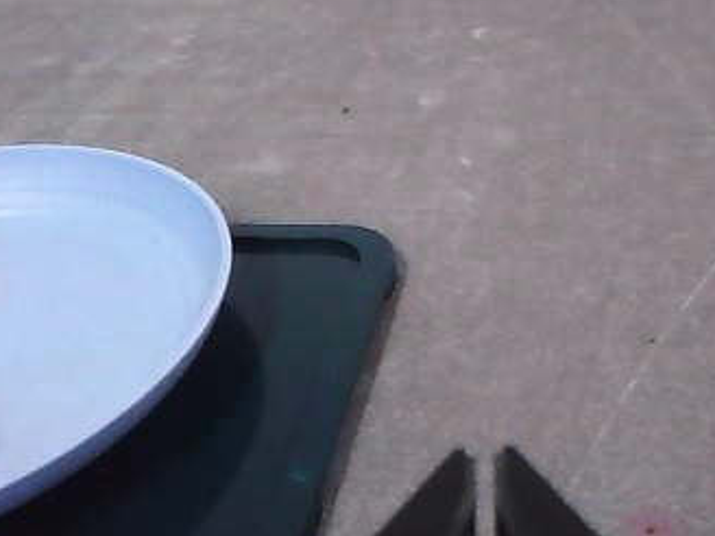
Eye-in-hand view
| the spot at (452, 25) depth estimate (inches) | 22 |
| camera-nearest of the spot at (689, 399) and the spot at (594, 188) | spot at (689, 399) |
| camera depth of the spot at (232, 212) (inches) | 16 |
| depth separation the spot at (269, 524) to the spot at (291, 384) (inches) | 2 |
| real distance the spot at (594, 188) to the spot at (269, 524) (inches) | 8 |
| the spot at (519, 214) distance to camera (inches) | 15 |
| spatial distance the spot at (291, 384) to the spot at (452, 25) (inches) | 12 |
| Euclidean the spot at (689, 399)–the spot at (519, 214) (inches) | 5 |
